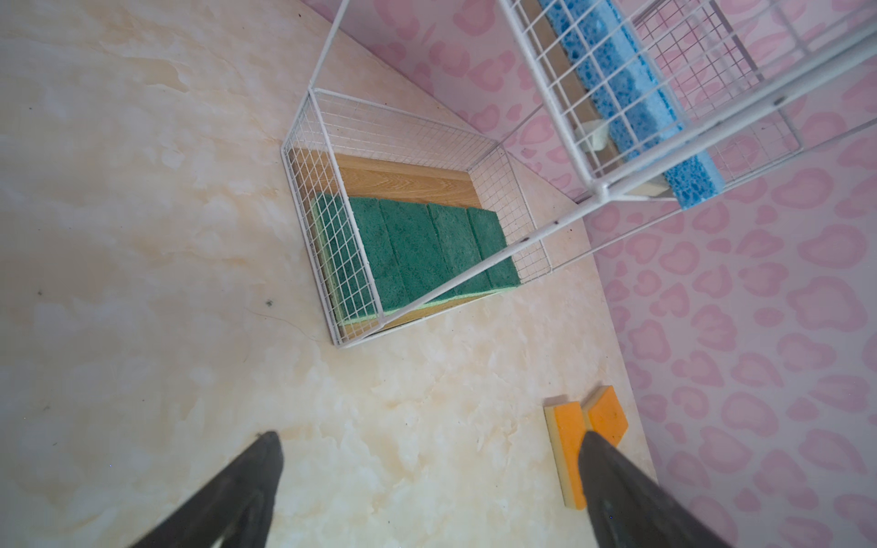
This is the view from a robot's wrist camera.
After a horizontal flip (left swapped with right), which half of the image would the blue sponge at (695, 179) be in, right or left?

left

Sweeping the green sponge at (485, 221) away from the blue sponge at (695, 179) means moving it which way in the image, right or left?

left

